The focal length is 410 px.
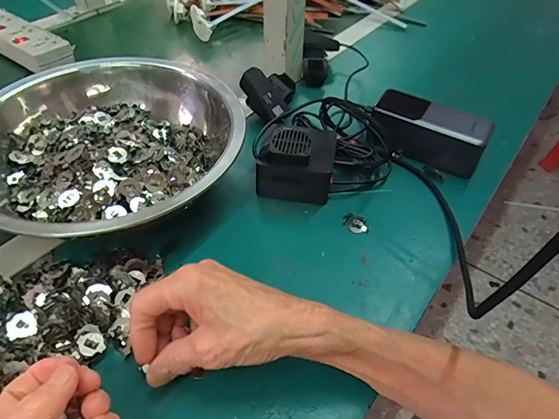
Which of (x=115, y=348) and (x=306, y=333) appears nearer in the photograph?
(x=306, y=333)

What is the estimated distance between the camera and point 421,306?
0.343 m

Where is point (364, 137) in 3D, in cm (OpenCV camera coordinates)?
(10.4, -8.8, 49.9)

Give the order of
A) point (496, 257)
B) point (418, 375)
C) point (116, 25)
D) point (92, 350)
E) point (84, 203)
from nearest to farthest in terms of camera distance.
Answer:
point (418, 375) < point (92, 350) < point (84, 203) < point (116, 25) < point (496, 257)

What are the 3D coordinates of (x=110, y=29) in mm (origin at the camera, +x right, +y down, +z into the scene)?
(-326, -346, 783)

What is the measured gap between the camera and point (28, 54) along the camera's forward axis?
1.888 ft

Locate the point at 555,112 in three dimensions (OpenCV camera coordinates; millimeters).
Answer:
(1356, -477, 2000)

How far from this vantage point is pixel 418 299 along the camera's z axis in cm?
34.9

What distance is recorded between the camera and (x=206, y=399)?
0.947 ft

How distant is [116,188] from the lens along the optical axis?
0.349 meters

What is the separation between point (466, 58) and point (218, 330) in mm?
817

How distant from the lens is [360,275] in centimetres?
36.5

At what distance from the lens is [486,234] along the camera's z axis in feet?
4.638

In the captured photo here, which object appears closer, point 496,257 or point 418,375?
point 418,375

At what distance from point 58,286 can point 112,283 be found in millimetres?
43

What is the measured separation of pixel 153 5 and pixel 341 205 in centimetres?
58.8

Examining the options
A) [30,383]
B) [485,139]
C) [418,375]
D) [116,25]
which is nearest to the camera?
[30,383]

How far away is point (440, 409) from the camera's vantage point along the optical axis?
0.902 feet

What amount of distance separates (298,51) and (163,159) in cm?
27.9

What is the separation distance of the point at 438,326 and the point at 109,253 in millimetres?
1061

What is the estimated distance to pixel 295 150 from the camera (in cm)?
39.5

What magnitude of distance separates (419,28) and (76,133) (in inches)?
24.33
